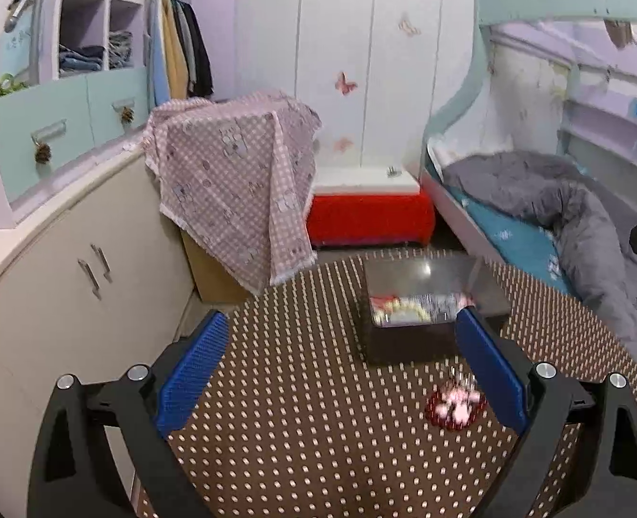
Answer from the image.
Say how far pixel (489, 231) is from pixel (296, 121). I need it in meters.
Approximately 0.927m.

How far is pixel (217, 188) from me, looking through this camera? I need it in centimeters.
Approximately 96.2cm.

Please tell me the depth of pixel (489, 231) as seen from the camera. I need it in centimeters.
Approximately 100.9cm.

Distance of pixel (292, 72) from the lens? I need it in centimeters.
Approximately 134.7cm.

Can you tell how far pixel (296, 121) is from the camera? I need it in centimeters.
Approximately 117.2cm.

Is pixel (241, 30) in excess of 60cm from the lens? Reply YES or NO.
YES.

